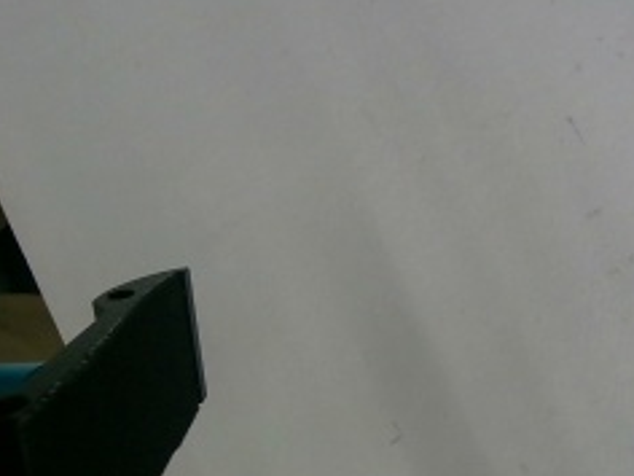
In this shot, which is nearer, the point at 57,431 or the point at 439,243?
the point at 57,431

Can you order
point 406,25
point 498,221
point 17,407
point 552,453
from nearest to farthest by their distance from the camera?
1. point 17,407
2. point 552,453
3. point 498,221
4. point 406,25

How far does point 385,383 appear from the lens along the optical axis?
0.237 meters

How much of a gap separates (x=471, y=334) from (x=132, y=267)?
0.474 feet

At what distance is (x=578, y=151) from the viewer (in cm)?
25.0

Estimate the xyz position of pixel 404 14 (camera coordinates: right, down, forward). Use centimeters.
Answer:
(4.1, -10.5, 27.4)

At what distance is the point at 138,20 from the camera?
0.285 meters

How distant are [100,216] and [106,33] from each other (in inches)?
3.40

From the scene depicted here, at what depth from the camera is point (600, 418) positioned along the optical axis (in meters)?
0.224

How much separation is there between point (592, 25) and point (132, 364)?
0.267 meters

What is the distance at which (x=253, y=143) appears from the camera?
26.6cm

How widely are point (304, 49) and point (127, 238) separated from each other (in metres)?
0.114

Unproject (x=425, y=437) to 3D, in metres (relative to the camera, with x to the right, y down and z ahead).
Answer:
(0.044, 0.080, 0.230)

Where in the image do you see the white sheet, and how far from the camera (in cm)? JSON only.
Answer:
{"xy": [447, 173], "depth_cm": 25.4}

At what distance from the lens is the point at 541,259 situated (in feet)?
0.792

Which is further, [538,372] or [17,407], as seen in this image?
[538,372]

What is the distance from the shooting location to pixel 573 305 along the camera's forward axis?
23.5 centimetres

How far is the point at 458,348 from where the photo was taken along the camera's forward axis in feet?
0.777
